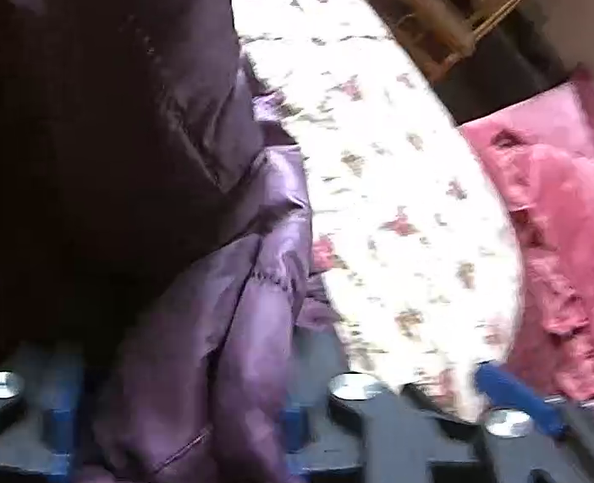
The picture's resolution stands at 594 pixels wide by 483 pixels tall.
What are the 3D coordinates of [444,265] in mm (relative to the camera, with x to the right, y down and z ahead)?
(106, 19, 364)

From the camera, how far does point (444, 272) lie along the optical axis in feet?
1.182

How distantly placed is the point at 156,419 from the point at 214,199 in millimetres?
52

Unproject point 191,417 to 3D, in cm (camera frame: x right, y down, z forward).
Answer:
(-2.1, 3.8, 10.6)

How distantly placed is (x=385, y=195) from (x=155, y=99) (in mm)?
273

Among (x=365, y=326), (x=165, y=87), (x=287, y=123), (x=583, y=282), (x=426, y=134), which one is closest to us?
(x=165, y=87)

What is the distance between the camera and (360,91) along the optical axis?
41.1cm

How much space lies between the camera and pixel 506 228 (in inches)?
18.36

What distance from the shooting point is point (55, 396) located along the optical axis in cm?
7.7

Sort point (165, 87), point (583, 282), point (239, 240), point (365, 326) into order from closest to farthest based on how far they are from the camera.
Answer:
1. point (165, 87)
2. point (239, 240)
3. point (365, 326)
4. point (583, 282)

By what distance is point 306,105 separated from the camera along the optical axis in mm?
352

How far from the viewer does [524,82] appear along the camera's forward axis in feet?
6.649

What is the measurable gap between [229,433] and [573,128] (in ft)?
4.669

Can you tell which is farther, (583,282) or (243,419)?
(583,282)

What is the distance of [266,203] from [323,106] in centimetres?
24.9

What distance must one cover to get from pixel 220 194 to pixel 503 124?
76.1 centimetres

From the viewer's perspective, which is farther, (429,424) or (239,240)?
(239,240)

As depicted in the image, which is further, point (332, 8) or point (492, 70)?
point (492, 70)

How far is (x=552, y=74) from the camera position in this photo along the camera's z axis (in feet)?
7.119

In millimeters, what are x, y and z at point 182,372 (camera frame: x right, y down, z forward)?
(-23, 28, 108)

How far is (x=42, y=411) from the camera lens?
0.074 m

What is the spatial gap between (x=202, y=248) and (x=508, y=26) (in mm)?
2502

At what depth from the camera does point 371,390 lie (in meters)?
0.087
